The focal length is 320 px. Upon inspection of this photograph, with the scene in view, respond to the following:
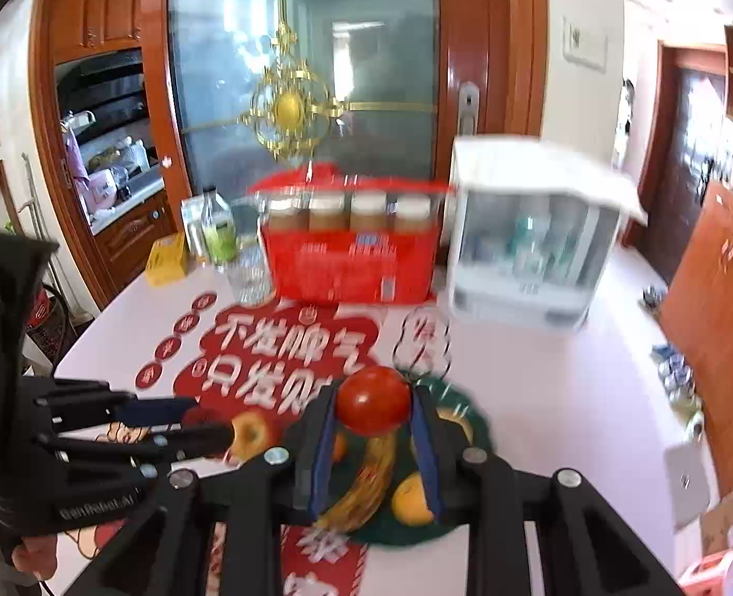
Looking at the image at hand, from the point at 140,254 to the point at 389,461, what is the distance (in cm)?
167.4

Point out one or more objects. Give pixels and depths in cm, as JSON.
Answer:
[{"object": "orange", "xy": [412, 500], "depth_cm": 26.4}, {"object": "apple", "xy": [249, 435], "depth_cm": 32.4}, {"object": "banana", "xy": [368, 479], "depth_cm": 29.3}, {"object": "smooth red tomato", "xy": [372, 400], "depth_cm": 10.5}]

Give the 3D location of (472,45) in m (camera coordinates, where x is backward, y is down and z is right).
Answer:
(-0.400, -0.439, 0.178)

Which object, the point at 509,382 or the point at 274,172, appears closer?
the point at 509,382

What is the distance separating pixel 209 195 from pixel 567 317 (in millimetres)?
737

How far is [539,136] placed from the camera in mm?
456

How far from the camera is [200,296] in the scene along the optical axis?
61.7 cm

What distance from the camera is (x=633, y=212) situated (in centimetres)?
31.7

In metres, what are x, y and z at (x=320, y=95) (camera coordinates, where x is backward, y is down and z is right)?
(-0.531, -0.397, -0.093)

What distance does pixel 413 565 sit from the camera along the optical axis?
0.24 metres

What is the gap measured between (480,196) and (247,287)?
1.471 ft

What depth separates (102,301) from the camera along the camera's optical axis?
112.1 centimetres

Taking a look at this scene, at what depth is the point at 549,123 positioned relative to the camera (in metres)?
0.44

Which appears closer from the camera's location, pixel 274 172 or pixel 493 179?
pixel 493 179

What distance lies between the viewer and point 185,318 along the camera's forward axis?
1.849ft

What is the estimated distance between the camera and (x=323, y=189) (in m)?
0.47

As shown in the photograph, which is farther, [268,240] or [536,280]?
[268,240]

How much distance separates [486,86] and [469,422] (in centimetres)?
54.1
